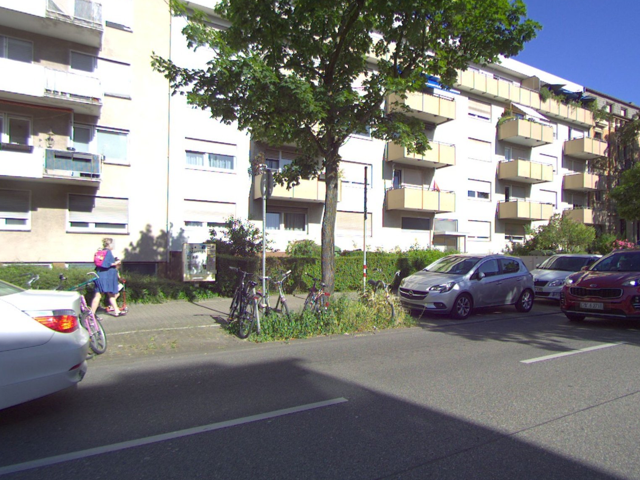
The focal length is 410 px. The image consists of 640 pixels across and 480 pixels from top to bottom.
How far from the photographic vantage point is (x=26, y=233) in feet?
50.0

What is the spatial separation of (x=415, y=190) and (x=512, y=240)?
11517mm

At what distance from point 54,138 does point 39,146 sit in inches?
65.1

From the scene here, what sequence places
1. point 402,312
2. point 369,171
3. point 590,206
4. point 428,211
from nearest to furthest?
point 402,312
point 369,171
point 428,211
point 590,206

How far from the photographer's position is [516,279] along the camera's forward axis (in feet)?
35.9

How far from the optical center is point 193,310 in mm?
9100

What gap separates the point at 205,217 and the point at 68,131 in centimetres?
641

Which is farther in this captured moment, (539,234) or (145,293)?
(539,234)

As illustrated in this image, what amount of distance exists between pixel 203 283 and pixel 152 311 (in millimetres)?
3321

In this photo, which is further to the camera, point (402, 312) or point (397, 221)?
point (397, 221)

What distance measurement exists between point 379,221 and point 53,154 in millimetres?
16390

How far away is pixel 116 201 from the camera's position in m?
17.0

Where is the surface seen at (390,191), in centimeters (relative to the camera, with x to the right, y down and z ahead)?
(403, -267, 2398)

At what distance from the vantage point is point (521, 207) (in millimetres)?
29041

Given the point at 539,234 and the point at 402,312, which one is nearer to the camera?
the point at 402,312

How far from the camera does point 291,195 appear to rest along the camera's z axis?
2123cm

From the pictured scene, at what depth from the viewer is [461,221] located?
28099mm

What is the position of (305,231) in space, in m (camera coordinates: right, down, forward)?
(-0.79, -0.44, 21.67)

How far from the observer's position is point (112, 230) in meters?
16.8

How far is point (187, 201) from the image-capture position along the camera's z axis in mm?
18558

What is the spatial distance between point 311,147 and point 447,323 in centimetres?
485

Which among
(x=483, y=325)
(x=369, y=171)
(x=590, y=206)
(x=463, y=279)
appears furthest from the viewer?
(x=590, y=206)

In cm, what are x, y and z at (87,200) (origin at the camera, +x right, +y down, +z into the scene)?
(-945, -156, 1642)
